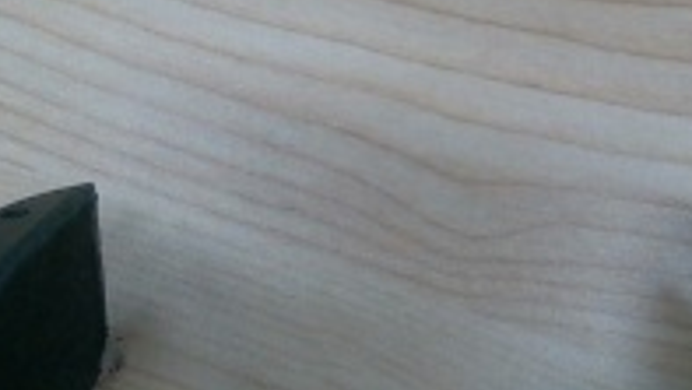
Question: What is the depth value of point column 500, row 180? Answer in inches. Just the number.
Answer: 4.5

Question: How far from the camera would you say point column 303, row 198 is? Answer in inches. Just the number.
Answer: 4.4

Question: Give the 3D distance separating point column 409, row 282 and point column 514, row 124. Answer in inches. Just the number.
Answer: 1.2

